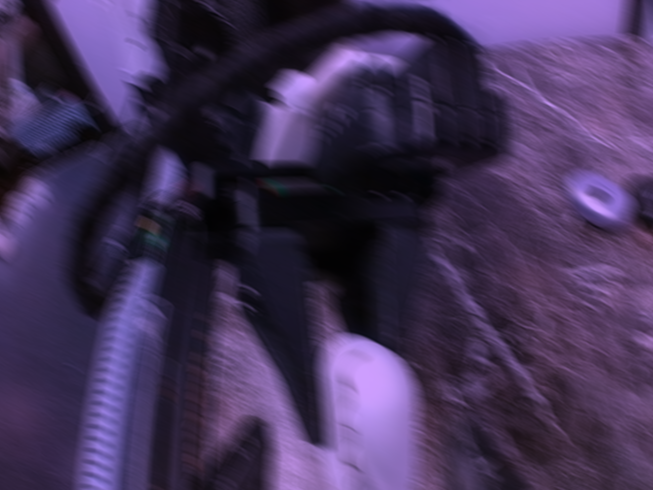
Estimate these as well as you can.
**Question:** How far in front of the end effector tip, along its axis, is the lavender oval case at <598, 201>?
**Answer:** 21.5 cm

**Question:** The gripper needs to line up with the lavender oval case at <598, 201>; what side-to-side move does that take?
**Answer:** 20.4 cm to the right

